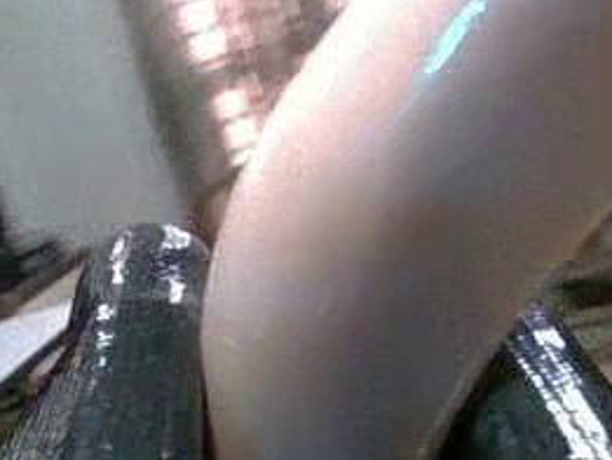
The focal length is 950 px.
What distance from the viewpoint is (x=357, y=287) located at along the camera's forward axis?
6.2 centimetres

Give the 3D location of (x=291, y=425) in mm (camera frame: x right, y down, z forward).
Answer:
(-1, 13, 65)

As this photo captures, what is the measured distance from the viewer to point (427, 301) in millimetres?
62

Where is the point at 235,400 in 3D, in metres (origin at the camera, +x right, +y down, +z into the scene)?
(-0.005, 0.012, 0.066)

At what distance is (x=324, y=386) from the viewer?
2.51 inches

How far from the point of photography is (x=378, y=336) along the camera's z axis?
0.06 meters

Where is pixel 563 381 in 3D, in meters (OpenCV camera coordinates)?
(0.018, 0.010, 0.067)

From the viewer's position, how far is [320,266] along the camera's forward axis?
63 mm

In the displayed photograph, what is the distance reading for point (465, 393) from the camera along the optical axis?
6.6 cm

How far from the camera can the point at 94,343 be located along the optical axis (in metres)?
0.07

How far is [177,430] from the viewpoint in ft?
0.20

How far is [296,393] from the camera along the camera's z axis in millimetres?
64
